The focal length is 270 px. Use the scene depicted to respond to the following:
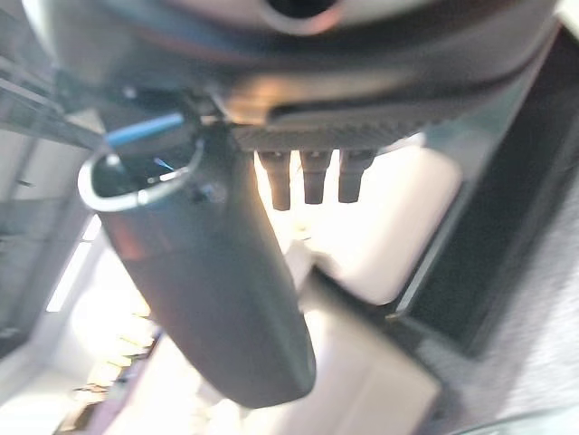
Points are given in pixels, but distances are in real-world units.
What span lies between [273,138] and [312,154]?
0.107 feet

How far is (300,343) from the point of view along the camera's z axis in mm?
81

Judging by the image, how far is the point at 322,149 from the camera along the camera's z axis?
79 mm

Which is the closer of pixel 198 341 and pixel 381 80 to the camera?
pixel 381 80

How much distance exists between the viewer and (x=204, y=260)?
5.8cm

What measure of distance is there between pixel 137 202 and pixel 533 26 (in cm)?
7.5

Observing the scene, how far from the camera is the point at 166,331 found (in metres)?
0.067

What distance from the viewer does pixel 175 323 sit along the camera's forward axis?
0.213ft

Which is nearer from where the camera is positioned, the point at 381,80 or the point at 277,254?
the point at 381,80

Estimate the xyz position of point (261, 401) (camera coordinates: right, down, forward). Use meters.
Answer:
(-0.009, 0.055, 0.083)

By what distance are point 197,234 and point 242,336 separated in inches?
1.22

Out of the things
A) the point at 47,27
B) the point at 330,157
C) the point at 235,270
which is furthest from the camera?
the point at 330,157

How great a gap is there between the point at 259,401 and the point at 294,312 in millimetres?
31

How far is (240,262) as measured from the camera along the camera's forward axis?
61mm

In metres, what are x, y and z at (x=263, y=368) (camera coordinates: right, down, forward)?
(-0.007, 0.040, 0.076)

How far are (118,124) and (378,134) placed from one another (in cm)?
5.7

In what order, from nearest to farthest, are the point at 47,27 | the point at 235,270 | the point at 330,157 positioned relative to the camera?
the point at 47,27
the point at 235,270
the point at 330,157

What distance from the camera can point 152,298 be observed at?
0.062 metres

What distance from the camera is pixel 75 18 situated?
0.129 feet

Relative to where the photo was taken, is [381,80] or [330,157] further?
[330,157]

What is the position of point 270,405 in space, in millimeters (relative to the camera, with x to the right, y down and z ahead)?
(-6, 58, 86)

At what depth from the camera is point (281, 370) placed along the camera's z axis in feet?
0.256

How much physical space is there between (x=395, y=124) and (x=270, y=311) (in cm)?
5.2
